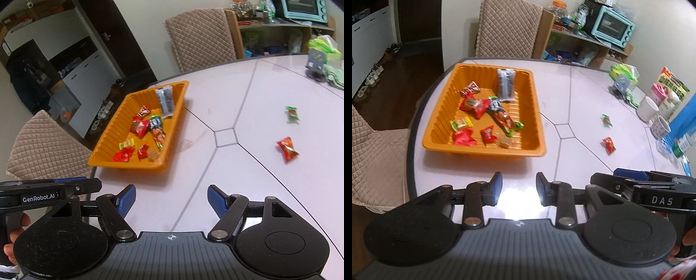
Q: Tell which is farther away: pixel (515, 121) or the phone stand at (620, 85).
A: Of the pair pixel (515, 121) and the phone stand at (620, 85), the one farther out is the phone stand at (620, 85).
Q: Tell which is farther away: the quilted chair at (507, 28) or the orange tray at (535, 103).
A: Of the pair the quilted chair at (507, 28) and the orange tray at (535, 103), the one farther out is the quilted chair.
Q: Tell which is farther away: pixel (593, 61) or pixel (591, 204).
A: Of the pair pixel (593, 61) and pixel (591, 204), the one farther out is pixel (593, 61).
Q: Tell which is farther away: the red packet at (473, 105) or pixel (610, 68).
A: Of the pair the red packet at (473, 105) and pixel (610, 68), the one farther out is pixel (610, 68).
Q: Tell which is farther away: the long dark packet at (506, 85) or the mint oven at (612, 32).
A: Of the pair the long dark packet at (506, 85) and the mint oven at (612, 32), the one farther out is the mint oven.
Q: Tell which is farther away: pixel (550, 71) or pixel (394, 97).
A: Of the pair pixel (550, 71) and pixel (394, 97), the one farther out is pixel (394, 97).
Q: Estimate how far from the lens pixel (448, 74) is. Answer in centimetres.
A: The z-distance from the camera to pixel (448, 74) is 46.0 cm.
